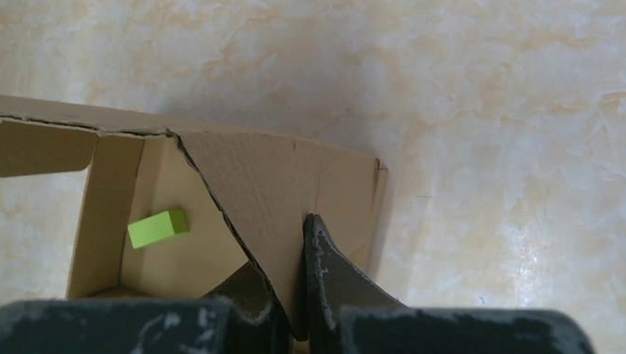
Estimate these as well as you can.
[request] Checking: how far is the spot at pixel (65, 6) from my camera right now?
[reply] 45.5cm.
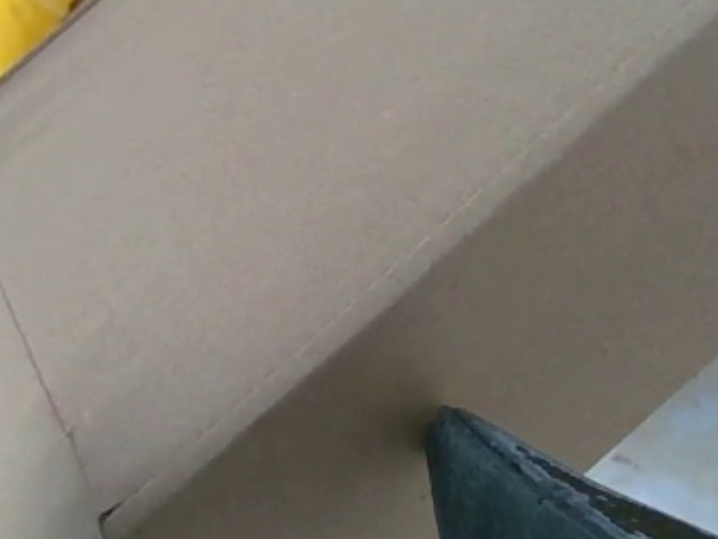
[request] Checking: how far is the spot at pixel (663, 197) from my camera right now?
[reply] 16.5cm.
